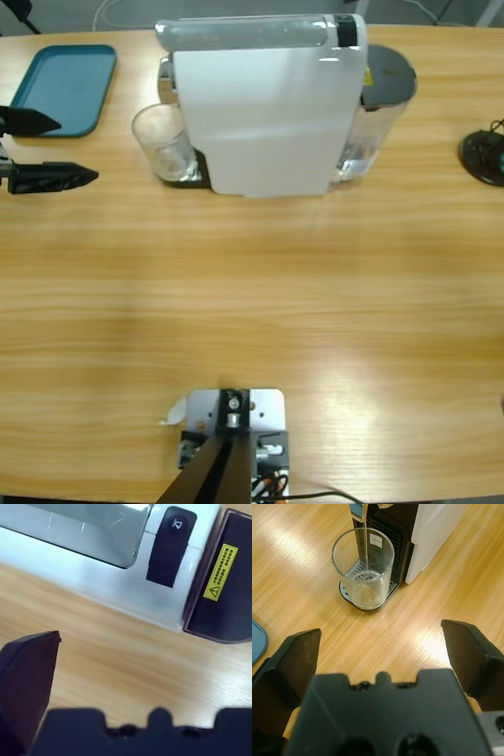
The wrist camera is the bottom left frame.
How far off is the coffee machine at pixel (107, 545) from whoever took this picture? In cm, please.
18.1 cm.
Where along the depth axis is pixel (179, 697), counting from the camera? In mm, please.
387 mm.
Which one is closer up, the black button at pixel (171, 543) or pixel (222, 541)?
The black button at pixel (171, 543).
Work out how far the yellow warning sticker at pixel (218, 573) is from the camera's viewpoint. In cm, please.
21.1 cm.
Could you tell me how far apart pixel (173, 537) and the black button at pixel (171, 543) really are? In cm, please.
0.4 cm.
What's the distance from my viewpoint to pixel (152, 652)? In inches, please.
15.7 in.
